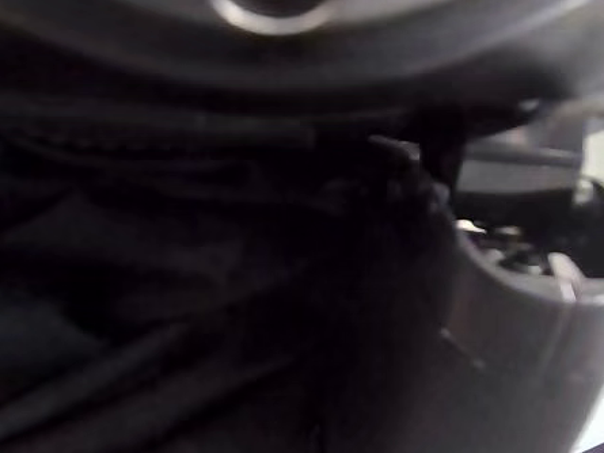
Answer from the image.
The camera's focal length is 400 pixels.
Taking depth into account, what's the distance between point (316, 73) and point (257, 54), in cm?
0.8 centimeters
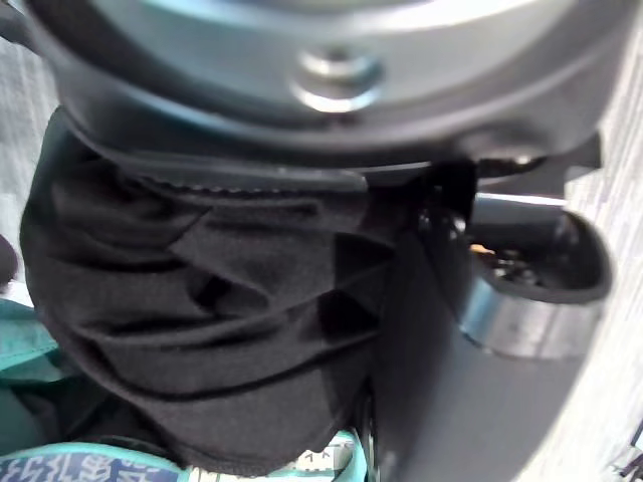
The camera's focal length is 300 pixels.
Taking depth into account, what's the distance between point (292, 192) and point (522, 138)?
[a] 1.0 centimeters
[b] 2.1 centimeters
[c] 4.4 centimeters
[c]
